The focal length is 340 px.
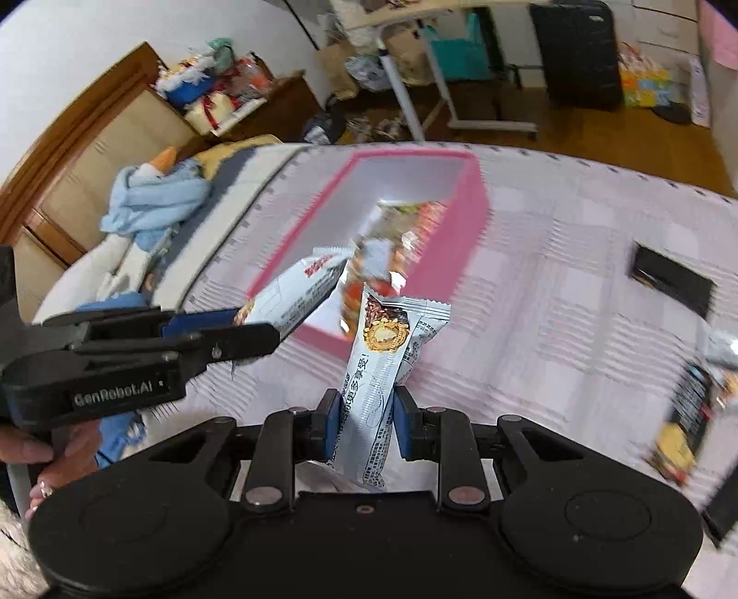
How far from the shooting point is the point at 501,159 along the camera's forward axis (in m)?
0.518

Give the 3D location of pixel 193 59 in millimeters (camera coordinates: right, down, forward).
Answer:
(-671, -1037, 955)

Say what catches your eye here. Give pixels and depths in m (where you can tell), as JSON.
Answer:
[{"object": "blue cloth", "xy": [152, 202], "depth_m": 0.844}, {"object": "pink box", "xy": [470, 216], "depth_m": 0.403}, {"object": "dark packet", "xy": [687, 414]}]

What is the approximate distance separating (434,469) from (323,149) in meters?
0.783

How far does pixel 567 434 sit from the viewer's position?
0.915 ft

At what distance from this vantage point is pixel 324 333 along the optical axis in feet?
1.099

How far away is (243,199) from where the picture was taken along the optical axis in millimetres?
832

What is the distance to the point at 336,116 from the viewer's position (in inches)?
46.74

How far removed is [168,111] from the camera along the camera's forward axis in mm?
1027

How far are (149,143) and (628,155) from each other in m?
1.850

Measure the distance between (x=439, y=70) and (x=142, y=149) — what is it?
1199 mm

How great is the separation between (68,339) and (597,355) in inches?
17.03

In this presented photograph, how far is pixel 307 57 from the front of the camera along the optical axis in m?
1.516

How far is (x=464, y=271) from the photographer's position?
0.430 meters

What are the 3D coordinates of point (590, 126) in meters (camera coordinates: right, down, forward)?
(0.966, -0.816, 1.047)

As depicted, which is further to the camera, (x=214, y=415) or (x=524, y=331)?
(x=214, y=415)

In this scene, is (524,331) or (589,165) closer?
(524,331)

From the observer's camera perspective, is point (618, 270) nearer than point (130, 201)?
Yes
